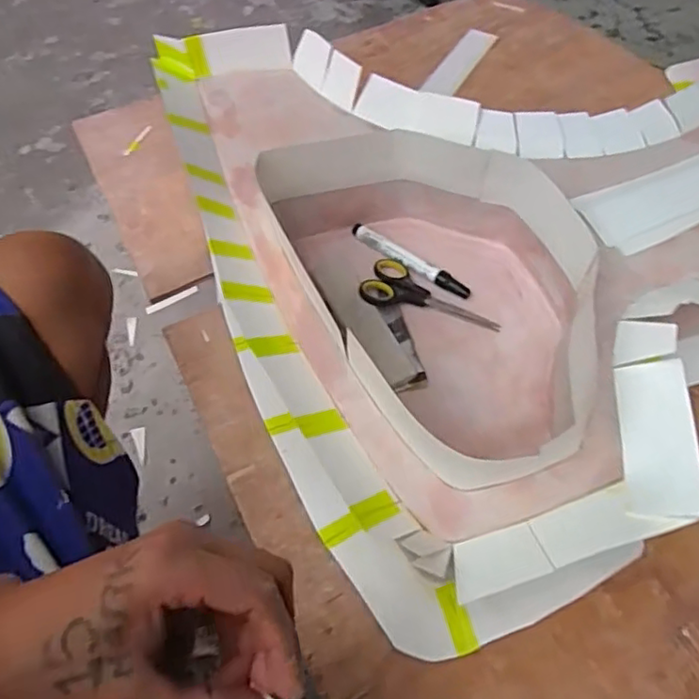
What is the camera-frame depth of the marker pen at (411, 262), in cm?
60.8
